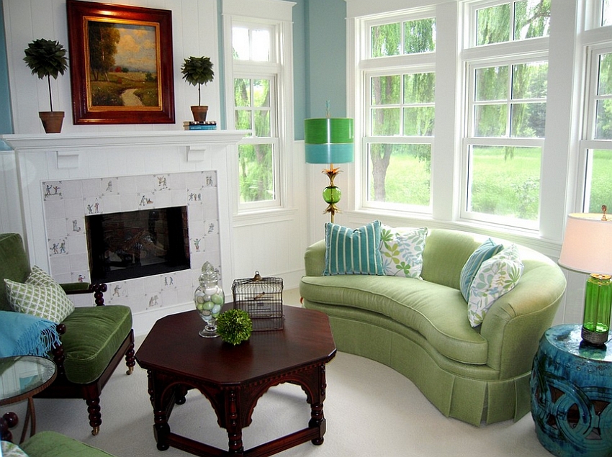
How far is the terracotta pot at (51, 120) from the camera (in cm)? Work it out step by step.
Endpoints: (38, 115), (64, 115)
Real size ≈ 18.6 cm
Apparent size = 64 - 38 = 26 px
Focal length ≈ 560 px
Distance = focal length · real size / apparent size = 560 · 18.6 / 26 = 400.6 cm
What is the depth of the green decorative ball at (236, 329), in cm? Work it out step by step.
Endpoints: (235, 308), (235, 345)
Real size ≈ 19.7 cm
Apparent size = 345 - 308 = 37 px
Distance = focal length · real size / apparent size = 560 · 19.7 / 37 = 298.2 cm
